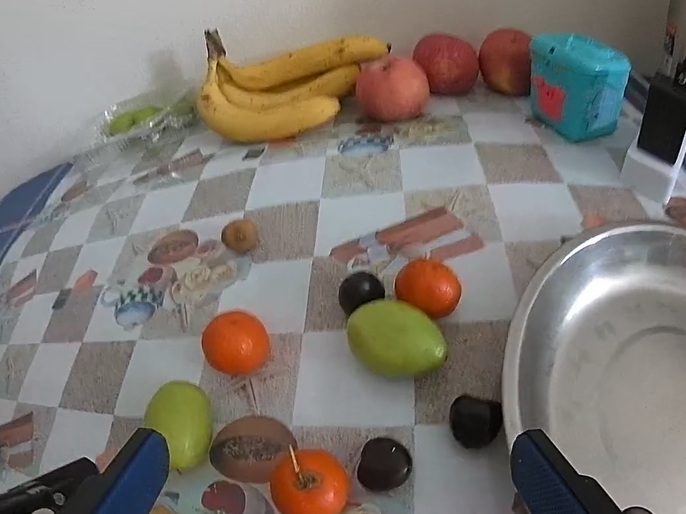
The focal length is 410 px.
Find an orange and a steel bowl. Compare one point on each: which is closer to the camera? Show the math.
Orange: at (233, 337), depth ≈ 22.1 cm
Steel bowl: at (663, 364), depth ≈ 18.1 cm
Comparison: 18.1 < 22.1
Answer: steel bowl
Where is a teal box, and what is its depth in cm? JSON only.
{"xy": [579, 78], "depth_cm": 24.9}
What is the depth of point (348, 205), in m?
0.307
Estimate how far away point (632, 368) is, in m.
0.186
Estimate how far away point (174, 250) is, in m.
0.329
